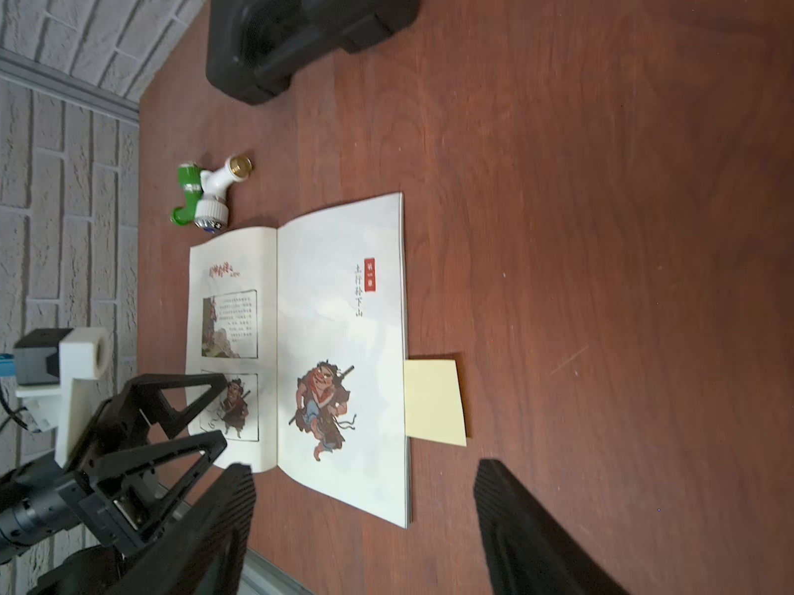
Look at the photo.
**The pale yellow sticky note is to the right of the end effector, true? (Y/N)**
Y

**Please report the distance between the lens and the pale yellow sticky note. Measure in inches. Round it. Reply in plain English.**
Depth: 9 inches.

